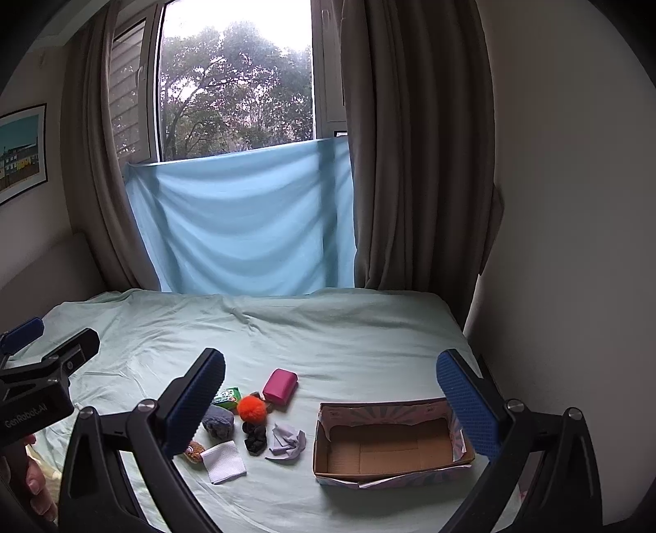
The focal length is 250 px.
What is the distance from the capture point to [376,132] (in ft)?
2.382

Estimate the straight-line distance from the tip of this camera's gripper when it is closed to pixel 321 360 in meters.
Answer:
0.650

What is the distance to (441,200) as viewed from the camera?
883 millimetres

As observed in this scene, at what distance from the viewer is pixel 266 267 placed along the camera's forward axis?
1256 mm

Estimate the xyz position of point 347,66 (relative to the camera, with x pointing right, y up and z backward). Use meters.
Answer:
(0.063, 0.723, -0.619)

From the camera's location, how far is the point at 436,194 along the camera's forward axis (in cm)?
85.5

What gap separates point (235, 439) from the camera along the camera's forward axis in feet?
1.678

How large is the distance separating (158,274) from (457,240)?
164.3 cm

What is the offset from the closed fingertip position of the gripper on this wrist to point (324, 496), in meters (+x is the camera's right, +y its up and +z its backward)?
(-0.011, -0.424, -0.258)

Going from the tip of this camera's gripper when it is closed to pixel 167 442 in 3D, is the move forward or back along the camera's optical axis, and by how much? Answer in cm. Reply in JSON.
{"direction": "back", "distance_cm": 7.2}

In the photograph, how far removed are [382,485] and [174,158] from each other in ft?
5.008

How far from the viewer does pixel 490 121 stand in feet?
2.068

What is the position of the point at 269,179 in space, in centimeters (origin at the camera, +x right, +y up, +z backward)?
(-26.6, 45.1, -104.3)

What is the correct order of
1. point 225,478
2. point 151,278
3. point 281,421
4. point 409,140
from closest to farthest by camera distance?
point 225,478
point 281,421
point 409,140
point 151,278

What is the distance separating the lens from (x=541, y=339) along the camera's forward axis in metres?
0.529

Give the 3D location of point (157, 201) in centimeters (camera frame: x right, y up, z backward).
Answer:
(-93.2, 43.0, -108.7)

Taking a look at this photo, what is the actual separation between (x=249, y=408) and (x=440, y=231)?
0.927 m

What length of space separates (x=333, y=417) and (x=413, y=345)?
371 millimetres

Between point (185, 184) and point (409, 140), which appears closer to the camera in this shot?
point (409, 140)

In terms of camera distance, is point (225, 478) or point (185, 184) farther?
point (185, 184)

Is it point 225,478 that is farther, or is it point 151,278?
point 151,278

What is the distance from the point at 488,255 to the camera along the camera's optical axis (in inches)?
33.59

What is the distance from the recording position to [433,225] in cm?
92.0

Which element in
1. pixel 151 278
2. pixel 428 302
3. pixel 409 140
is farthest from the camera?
pixel 151 278

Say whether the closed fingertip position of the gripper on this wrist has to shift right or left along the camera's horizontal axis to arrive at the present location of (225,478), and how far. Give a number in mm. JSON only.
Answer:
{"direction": "left", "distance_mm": 241}

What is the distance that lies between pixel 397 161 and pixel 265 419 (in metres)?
0.873

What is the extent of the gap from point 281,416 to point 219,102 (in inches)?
51.28
